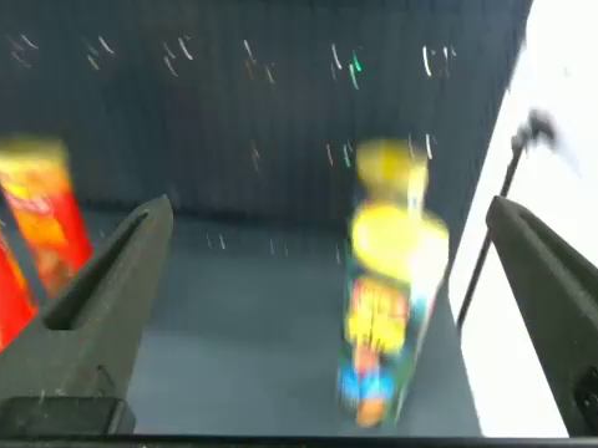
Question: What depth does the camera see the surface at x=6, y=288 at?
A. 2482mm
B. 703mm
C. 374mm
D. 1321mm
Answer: C.

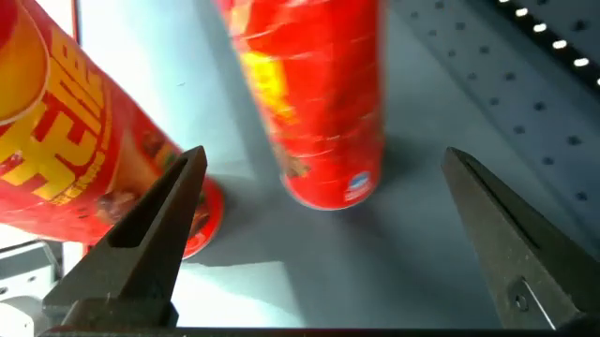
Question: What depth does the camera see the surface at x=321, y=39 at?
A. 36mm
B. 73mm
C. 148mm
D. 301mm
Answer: B.

